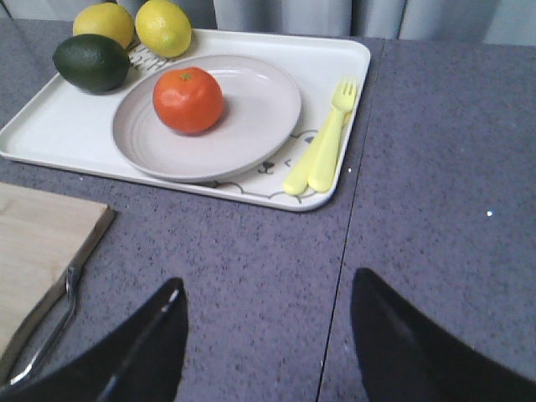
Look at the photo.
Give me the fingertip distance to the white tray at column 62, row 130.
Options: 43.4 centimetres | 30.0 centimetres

43.4 centimetres

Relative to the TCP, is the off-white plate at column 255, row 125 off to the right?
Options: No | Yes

No

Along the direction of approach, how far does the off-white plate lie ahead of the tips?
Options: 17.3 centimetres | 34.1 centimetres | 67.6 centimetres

34.1 centimetres

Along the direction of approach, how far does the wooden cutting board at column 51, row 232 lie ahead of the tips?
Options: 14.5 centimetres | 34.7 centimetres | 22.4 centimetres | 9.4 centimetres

22.4 centimetres

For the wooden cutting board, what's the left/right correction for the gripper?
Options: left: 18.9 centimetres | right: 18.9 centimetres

left: 18.9 centimetres

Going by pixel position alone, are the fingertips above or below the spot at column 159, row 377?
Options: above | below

above

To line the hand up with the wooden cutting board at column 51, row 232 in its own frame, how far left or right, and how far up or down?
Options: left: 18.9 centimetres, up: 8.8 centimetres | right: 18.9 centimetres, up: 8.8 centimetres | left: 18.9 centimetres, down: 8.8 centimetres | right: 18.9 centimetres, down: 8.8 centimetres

left: 18.9 centimetres, down: 8.8 centimetres

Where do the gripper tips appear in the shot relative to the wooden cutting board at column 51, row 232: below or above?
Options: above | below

below

